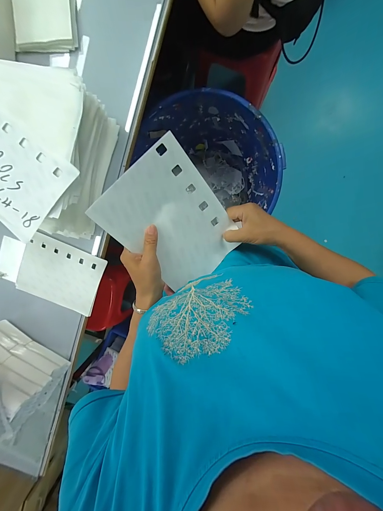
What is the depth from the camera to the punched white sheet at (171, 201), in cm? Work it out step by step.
Edge pixels: (126, 171), (219, 264)
Actual size parallel to the image plane ≈ 22.3 cm
Apparent size = √((219 − 126)² + (264 − 171)²) = 132 px
Focal length ≈ 210 px
Depth = focal length × actual size ÷ apparent size = 210 × 22.3 ÷ 132 = 35.5 cm
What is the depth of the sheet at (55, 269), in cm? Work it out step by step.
Edge pixels: (22, 258), (97, 289)
Actual size parallel to the image plane ≈ 22.4 cm
Apparent size = √((97 − 22)² + (289 − 258)²) = 81 px
Depth = focal length × actual size ÷ apparent size = 210 × 22.4 ÷ 81 = 58.1 cm
